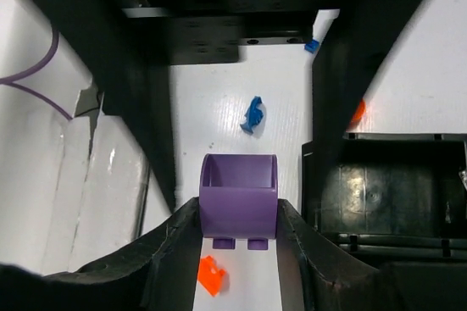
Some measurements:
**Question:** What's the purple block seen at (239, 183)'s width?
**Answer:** It measures about 3.2cm.

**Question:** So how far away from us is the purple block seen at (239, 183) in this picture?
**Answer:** It's roughly 14.8cm from the lens.

